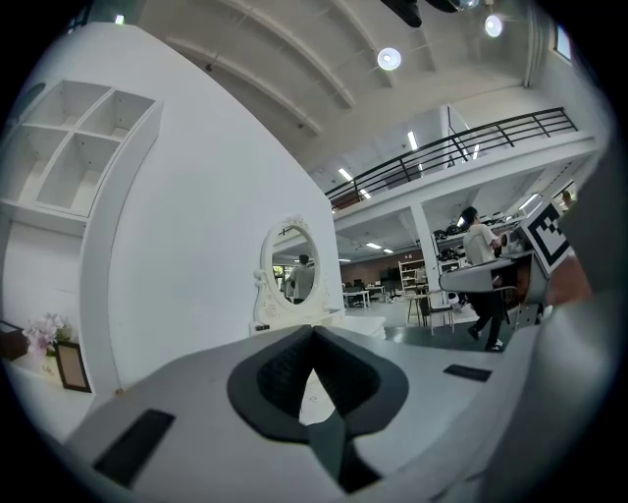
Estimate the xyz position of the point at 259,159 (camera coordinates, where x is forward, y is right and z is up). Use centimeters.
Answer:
(103.4, -42.4, 71.4)

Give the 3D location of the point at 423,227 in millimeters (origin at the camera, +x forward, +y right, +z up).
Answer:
(2457, 2137, 424)

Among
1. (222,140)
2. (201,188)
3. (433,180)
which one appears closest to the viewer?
(201,188)

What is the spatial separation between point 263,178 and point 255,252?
0.588 meters

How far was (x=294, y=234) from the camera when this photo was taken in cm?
119.0

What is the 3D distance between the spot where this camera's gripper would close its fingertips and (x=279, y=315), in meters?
0.831

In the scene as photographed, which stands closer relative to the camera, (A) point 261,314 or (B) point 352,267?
(A) point 261,314

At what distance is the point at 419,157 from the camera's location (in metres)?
2.854

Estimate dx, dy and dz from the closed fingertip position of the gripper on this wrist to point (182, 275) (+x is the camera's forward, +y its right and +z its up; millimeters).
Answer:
(429, -605, -67)

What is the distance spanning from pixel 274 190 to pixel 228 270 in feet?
2.301

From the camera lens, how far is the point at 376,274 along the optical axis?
6621mm

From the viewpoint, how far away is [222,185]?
0.771 m

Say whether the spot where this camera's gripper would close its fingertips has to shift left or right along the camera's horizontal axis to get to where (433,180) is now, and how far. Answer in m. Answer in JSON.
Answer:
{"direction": "right", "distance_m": 2.411}

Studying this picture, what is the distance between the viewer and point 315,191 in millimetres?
1560

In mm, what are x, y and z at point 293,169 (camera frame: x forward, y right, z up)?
(1349, -188, 789)

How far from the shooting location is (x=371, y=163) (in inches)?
190.44

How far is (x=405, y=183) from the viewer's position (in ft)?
9.159

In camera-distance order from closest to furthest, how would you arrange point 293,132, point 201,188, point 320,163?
point 201,188 → point 293,132 → point 320,163

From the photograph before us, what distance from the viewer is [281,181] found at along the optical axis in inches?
46.19

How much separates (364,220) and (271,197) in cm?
298.2

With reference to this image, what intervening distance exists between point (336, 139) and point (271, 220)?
4.811 m

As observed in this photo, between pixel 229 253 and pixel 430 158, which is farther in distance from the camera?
pixel 430 158

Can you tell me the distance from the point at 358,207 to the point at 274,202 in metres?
2.959

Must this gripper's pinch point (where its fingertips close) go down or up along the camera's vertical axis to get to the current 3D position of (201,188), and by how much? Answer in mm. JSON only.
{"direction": "up", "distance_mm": 393}

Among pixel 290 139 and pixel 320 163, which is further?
pixel 320 163

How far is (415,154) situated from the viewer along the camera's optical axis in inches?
115.49

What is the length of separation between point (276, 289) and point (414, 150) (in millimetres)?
4296
